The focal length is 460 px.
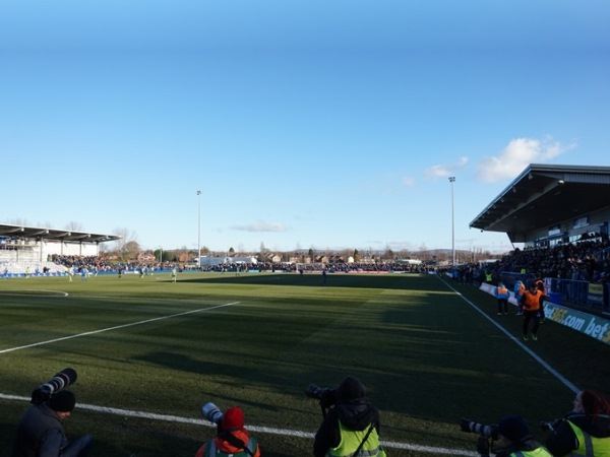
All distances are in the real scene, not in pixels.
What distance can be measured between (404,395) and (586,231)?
132 feet

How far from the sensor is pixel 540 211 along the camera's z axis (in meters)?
41.8

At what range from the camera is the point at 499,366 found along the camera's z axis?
9.87 meters

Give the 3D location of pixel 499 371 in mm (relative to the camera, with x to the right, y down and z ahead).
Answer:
(3942, 2892, 9406)

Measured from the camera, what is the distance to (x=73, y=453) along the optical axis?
13.7 ft

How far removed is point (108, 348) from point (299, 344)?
4.67 m

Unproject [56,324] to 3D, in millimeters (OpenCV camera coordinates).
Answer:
(-8193, 3167, 15312)

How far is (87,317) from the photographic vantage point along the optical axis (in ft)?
56.3

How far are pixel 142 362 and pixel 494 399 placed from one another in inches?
271

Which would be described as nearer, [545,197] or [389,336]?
[389,336]

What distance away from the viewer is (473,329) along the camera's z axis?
1530 centimetres

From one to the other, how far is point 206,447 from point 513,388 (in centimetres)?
636

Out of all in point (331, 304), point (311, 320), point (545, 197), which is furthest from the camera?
point (545, 197)

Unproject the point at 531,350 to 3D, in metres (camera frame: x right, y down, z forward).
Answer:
(5.67, 3.07, 11.64)

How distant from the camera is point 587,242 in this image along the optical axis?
3388cm

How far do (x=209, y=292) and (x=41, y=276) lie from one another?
146ft

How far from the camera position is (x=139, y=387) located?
25.6 ft

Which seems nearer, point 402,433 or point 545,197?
point 402,433

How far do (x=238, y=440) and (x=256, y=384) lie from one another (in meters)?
4.77

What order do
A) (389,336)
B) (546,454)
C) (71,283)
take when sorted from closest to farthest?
(546,454), (389,336), (71,283)

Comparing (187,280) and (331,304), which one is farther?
(187,280)

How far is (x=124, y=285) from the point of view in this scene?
128ft

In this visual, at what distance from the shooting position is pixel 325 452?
3770 millimetres
